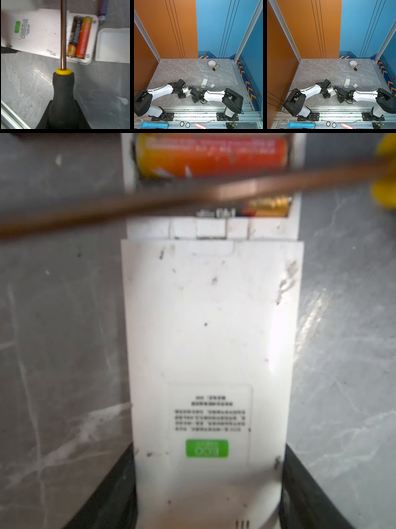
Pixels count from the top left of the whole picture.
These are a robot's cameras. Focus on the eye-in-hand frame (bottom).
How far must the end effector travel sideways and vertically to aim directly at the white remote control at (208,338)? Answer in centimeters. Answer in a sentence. The planar move that aligns the end effector with the white remote control at (208,338) is 0.1 cm right and 5.3 cm up.
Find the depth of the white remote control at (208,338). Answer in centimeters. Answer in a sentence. The distance from the camera to the white remote control at (208,338) comes out to 7.0 cm.
